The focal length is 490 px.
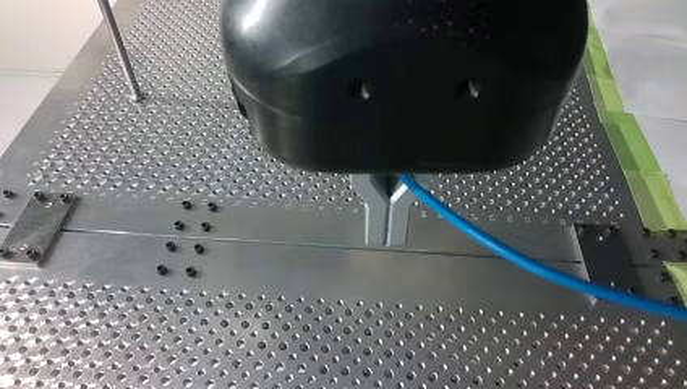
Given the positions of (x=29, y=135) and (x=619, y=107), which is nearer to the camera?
(x=29, y=135)

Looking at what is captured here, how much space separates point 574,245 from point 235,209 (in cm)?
38.6

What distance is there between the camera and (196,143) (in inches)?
25.48

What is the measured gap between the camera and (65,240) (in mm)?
541

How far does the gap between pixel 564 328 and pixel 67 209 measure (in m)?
0.55

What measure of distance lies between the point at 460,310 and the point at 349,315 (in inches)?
4.45

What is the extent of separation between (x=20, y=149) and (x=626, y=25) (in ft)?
3.19

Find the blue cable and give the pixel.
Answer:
(519, 260)

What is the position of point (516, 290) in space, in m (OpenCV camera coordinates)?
(0.173, 0.084, 0.511)

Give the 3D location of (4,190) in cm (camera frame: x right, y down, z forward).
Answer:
(-40.8, -2.3, 58.2)

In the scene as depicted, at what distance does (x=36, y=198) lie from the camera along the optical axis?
57.2cm

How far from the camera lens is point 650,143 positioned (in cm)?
66.3

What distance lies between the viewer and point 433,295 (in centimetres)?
50.5

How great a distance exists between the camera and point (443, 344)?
0.47 meters

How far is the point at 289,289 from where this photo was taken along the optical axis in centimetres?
50.7

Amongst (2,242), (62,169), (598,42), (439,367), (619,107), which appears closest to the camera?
(439,367)

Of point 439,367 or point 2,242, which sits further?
point 2,242

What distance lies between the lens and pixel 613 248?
544mm
